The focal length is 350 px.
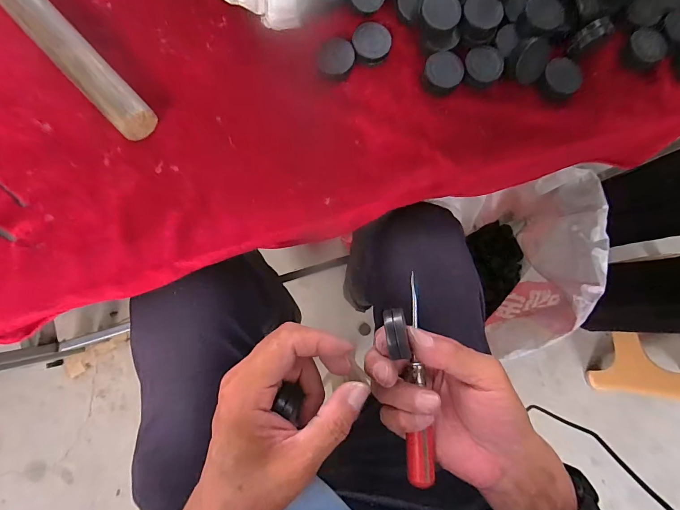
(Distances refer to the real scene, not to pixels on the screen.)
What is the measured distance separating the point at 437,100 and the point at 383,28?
0.073m

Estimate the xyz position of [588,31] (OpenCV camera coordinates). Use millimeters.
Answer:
(207, -186, 292)

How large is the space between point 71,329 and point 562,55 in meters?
1.165

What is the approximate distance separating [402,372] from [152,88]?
0.977ft

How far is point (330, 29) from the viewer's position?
290 mm

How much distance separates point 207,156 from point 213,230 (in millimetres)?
59

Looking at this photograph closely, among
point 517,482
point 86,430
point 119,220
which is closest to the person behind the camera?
point 517,482

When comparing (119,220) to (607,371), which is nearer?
(119,220)

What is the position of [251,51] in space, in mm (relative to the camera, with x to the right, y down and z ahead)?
(-74, -169, 291)

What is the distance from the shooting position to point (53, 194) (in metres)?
0.264

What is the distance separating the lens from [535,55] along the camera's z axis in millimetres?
291

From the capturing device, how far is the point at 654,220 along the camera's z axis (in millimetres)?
773

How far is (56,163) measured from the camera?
10.44 inches

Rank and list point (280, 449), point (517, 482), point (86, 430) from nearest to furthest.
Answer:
point (280, 449)
point (517, 482)
point (86, 430)

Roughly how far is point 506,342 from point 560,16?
0.443 m

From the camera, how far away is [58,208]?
0.263 meters

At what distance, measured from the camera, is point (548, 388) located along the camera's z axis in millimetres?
1038

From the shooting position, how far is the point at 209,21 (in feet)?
0.964

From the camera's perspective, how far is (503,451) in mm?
237

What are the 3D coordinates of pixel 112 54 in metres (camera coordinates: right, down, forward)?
(-0.179, -0.158, 0.276)

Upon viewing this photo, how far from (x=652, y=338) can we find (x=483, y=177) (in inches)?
46.93

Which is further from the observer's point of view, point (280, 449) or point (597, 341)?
point (597, 341)

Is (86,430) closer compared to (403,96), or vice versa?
(403,96)
